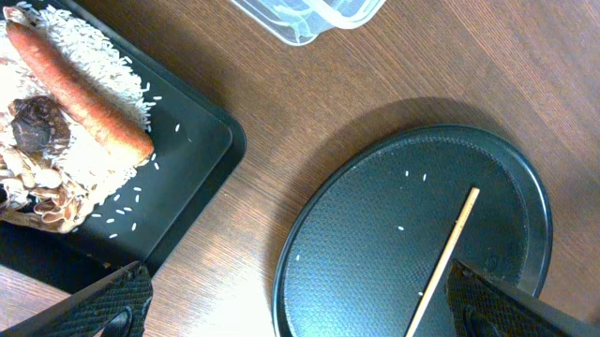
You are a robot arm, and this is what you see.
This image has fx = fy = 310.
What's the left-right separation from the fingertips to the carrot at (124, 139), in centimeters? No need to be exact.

The side offset from the fingertips to the carrot at (124, 139) works out to 13 cm left.

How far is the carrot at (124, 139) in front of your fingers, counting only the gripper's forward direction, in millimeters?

Measured along the approach axis, the fingertips are short of the carrot at (124, 139) by 143 mm.

